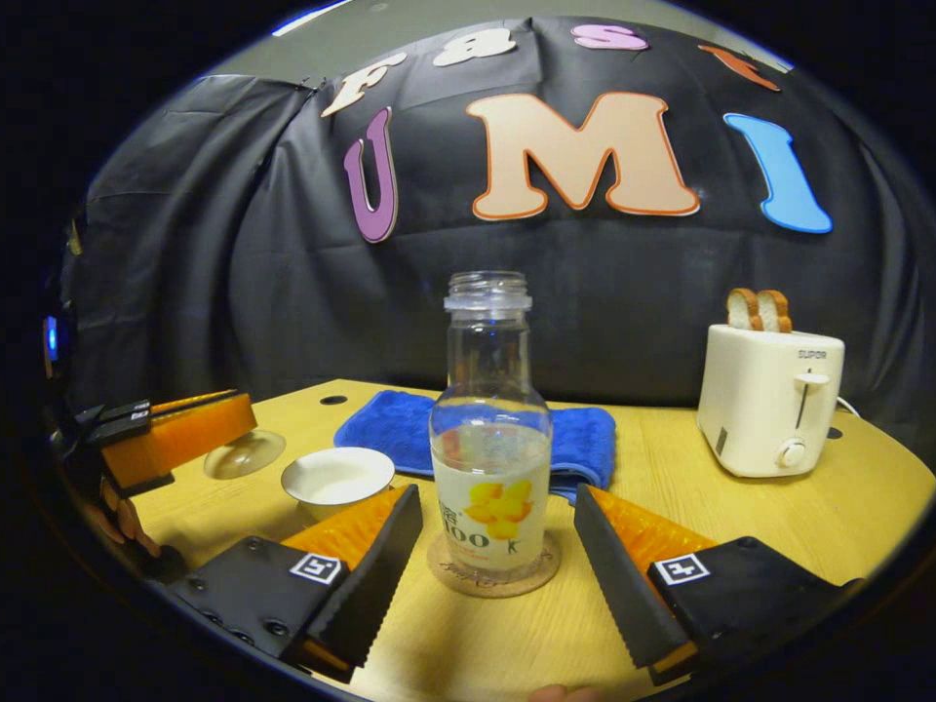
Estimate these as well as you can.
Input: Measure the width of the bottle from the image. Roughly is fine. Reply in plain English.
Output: Approximately 2 inches.
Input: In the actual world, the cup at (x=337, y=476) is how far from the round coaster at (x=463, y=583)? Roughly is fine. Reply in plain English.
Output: The distance is about 5 inches.
